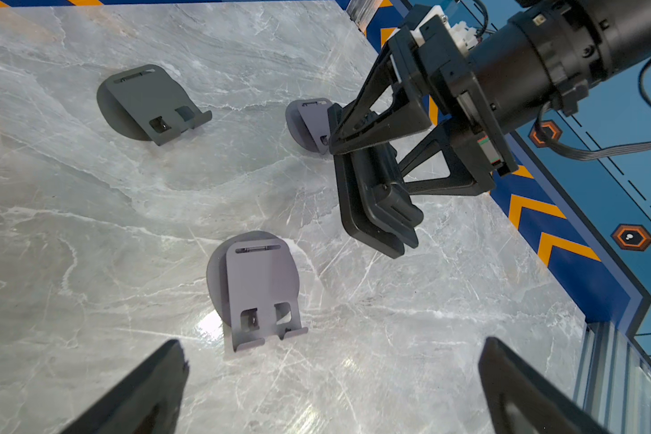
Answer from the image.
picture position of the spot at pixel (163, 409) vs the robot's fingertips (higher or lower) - Lower.
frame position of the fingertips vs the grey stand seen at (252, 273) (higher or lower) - Lower.
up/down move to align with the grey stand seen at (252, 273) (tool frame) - Down: 94 millimeters.
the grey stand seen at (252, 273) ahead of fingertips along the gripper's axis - 137 millimeters.
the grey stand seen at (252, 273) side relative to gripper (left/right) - Left.
